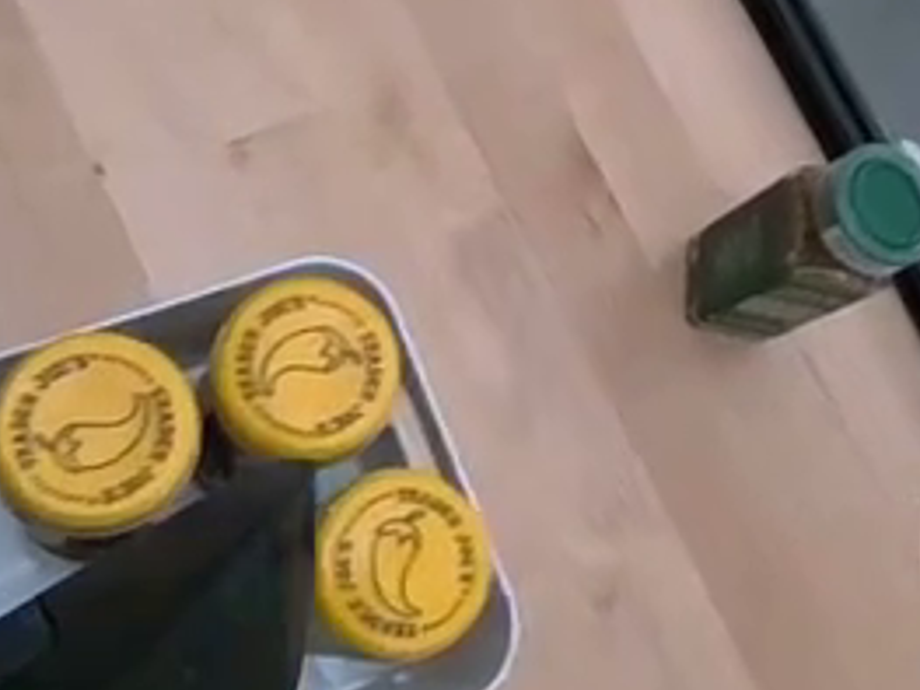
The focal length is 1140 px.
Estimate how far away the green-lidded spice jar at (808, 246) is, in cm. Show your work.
Actual size ~ 5.3 cm
Edge pixels: (781, 181), (835, 310)
Size in the image = sqrt((835 - 781)**2 + (310 - 181)**2) = 140 px
Distance from the camera = focal length * actual size / size in the image = 1140 * 5.3 / 140 = 43.2 cm
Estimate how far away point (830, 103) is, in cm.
51.3
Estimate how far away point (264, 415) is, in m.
0.29
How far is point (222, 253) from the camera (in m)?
0.41
